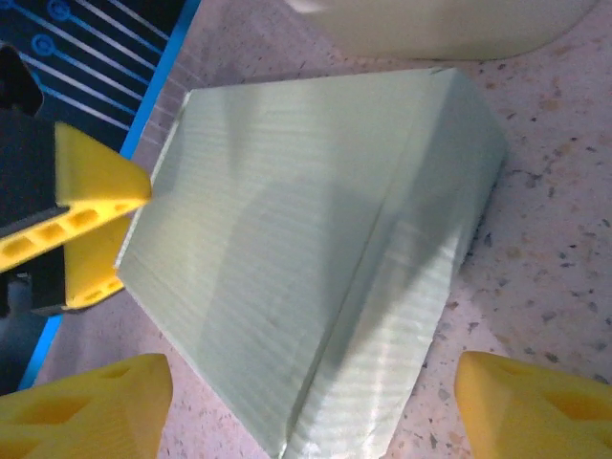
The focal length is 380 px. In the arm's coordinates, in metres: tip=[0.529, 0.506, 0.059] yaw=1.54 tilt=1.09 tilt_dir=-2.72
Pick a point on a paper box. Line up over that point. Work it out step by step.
Paper box: pixel (288, 249)
Where the gripper would land: (312, 372)
Offset right in the picture ≈ -0.002 m
Offset up in the picture ≈ 0.032 m
Picture right, in the arm's axes = (cos(yaw), sin(yaw)) = (cos(1.54), sin(1.54)) = (0.031, 1.000)
Picture up, in the arm's axes = (-sin(yaw), cos(yaw)) = (-1.000, 0.031)
Move = offset right × picture right + offset up × picture up = -0.002 × (0.031, 1.000) + 0.032 × (-1.000, 0.031) = (-0.032, -0.001) m
Target = tip + move = (0.529, 0.506) + (-0.032, -0.001) = (0.497, 0.505) m
Distance to move = √((-0.032)² + (-0.001)²) = 0.032 m
Lined up already (within 0.02 m)? 0.032 ≥ 0.02, so no
